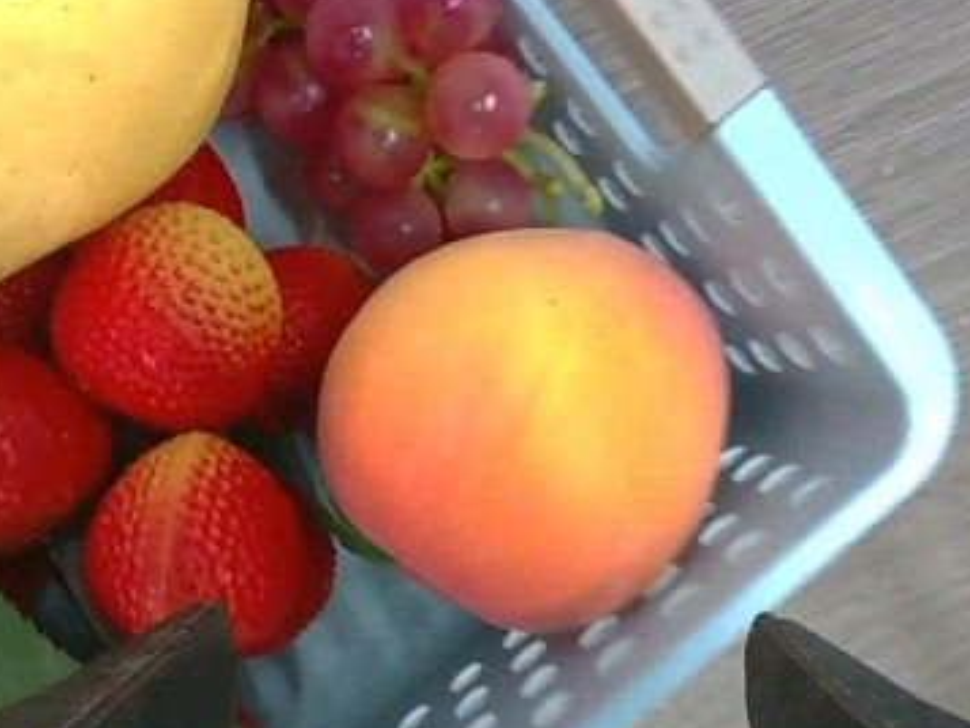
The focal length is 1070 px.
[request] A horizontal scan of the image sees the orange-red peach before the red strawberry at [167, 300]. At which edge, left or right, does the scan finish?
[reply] Left
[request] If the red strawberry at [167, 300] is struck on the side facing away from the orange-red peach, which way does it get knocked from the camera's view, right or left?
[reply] Right
